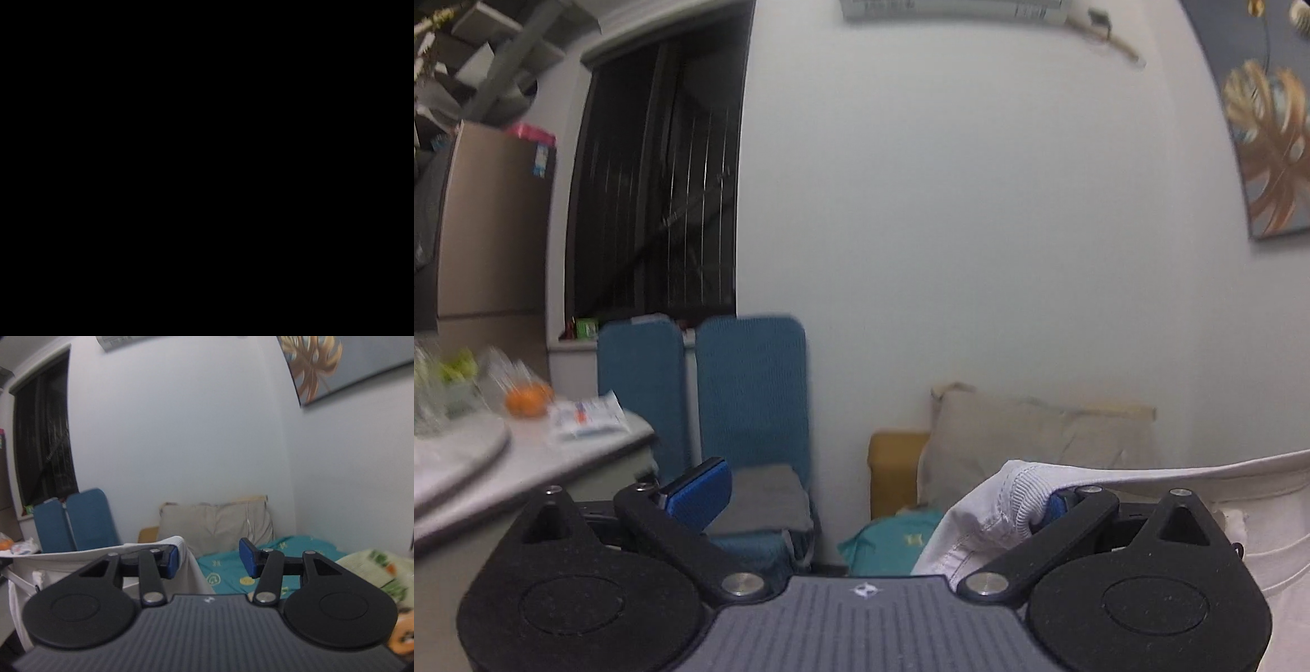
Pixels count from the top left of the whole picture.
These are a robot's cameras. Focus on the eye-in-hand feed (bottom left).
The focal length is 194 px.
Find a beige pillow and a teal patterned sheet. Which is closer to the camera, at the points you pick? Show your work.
Beige pillow: pixel (217, 524), depth ≈ 115.2 cm
Teal patterned sheet: pixel (225, 576), depth ≈ 87.5 cm
Compare the depths: 87.5 < 115.2
Closer: teal patterned sheet
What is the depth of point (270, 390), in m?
1.236
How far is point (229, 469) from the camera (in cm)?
131.8
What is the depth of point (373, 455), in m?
0.563
